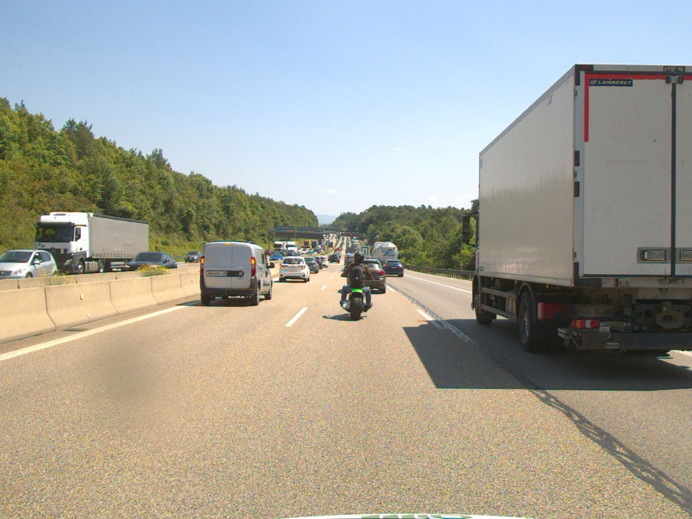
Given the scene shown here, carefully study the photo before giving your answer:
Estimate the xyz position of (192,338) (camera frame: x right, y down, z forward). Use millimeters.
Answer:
(-2870, 1410, 13257)

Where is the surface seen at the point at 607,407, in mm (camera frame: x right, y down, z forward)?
(2826, 1527, 7436)

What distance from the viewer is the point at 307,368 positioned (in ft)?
32.1

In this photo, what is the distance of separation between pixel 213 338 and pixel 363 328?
3687mm

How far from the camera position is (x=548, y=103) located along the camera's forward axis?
33.6ft

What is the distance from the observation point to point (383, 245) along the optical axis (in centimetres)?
7863

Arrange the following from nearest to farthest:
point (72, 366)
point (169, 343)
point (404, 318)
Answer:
1. point (72, 366)
2. point (169, 343)
3. point (404, 318)

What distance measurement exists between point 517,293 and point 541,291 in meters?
2.22

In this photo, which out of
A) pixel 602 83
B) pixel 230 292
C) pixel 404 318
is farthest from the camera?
pixel 230 292

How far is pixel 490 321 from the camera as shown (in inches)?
626

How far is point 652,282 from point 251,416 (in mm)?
5091

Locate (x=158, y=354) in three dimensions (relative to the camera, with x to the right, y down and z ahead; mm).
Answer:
(-2913, 1407, 11003)

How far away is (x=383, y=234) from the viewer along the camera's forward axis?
7870 centimetres

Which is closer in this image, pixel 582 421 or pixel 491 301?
pixel 582 421

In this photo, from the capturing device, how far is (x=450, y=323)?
56.4 ft

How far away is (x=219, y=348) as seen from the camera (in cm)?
1183

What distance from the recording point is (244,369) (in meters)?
9.63

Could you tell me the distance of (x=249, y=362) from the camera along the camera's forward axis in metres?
10.3

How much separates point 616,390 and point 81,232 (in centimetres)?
4232

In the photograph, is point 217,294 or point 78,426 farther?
point 217,294

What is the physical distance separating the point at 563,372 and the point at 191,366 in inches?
204

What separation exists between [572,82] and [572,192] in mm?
1370

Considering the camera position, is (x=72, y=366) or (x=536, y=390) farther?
(x=72, y=366)
